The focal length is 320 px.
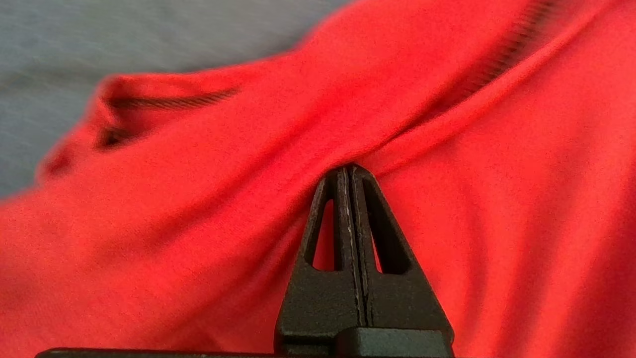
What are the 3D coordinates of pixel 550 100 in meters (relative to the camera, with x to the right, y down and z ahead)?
(0.101, -0.036, 0.139)

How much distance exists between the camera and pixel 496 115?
135mm

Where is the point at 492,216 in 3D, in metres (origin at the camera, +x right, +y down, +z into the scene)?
(0.069, 0.013, 0.127)

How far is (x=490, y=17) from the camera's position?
0.132 meters

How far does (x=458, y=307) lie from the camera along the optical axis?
119 mm

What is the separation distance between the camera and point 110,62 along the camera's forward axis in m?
0.121

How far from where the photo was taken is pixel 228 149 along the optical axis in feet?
0.394

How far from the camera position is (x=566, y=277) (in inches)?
4.96

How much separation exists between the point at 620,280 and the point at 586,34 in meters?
0.104

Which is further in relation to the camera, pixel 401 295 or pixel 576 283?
pixel 576 283

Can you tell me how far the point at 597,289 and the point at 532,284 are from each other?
2.7 cm

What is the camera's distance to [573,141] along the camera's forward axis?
13.6 cm

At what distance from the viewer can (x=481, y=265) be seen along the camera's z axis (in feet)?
0.406

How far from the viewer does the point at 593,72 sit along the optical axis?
0.456 feet

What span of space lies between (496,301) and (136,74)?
0.526ft

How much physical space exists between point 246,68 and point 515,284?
5.28 inches

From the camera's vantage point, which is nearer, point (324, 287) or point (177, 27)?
point (324, 287)

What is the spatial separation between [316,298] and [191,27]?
11.3 cm

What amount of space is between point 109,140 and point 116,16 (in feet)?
0.156

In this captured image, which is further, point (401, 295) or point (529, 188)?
point (529, 188)

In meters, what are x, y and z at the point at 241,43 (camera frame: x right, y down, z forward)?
(-0.030, -0.056, 0.128)
